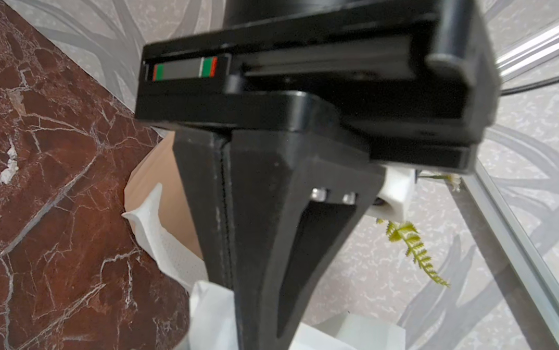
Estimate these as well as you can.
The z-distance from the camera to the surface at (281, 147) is 3 in.
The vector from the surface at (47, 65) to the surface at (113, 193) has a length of 7 in.
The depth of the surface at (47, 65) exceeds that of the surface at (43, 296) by 5 in.
